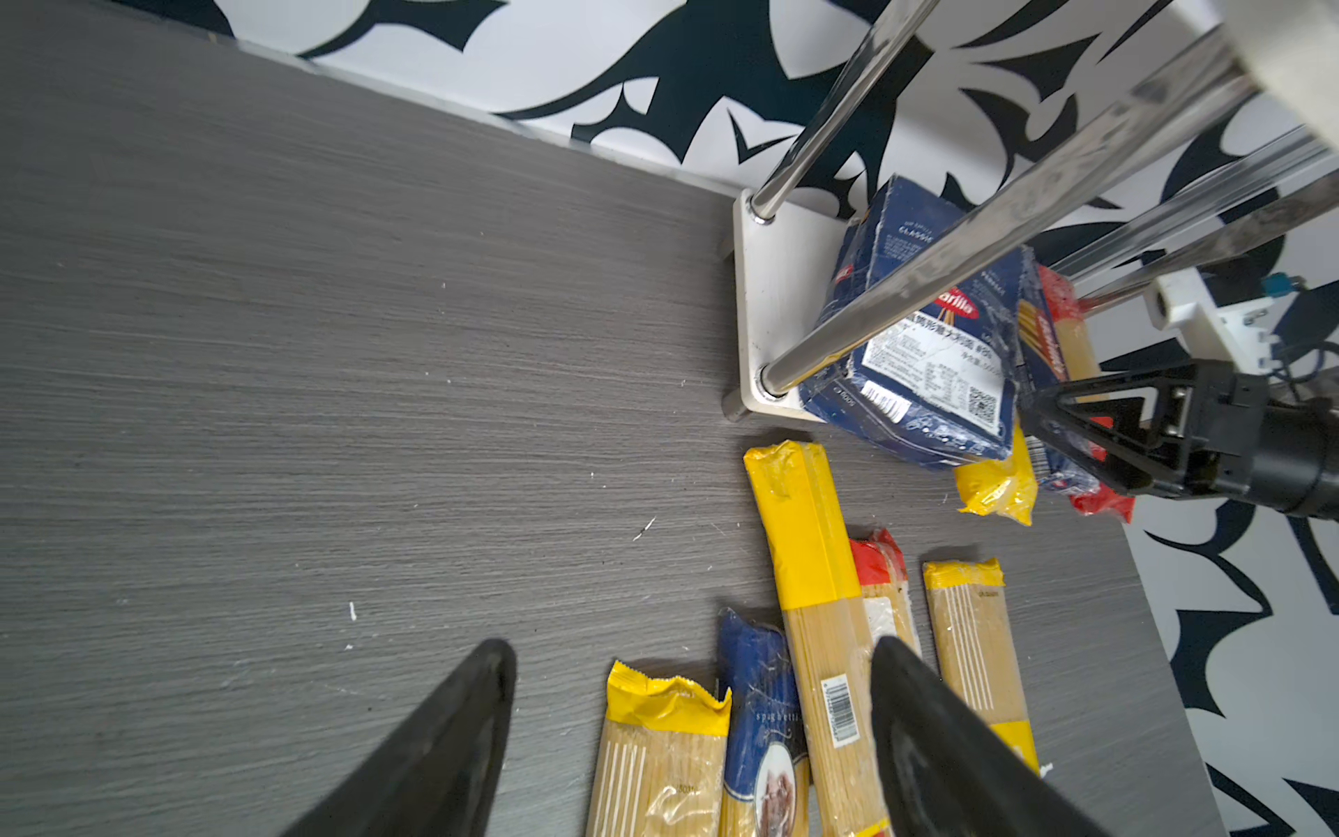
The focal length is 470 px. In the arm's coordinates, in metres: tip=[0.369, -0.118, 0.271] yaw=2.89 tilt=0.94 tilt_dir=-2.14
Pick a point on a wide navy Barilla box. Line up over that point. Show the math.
Wide navy Barilla box: pixel (918, 390)
Spot straight below the gripper: (530, 636)
Offset right in the picture: about 0.229 m
Offset up in the picture: about 0.145 m
Picture right, in the arm's axes = (cos(yaw), sin(yaw)) = (cos(2.89), sin(2.89)) = (-0.969, 0.249)
Picture up, in the arm's axes = (-sin(yaw), cos(yaw)) = (-0.249, -0.969)
Move = offset right * picture right + offset up * picture up = 0.229 * (-0.969, 0.249) + 0.145 * (-0.249, -0.969) = (-0.258, -0.083) m
New position = tip + move = (0.369, -0.118) + (-0.258, -0.083) = (0.111, -0.201) m
Distance to move = sqrt((-0.258)^2 + (-0.083)^2) = 0.271 m
Already lined up (within 0.02 m)? 0.271 >= 0.02, so no
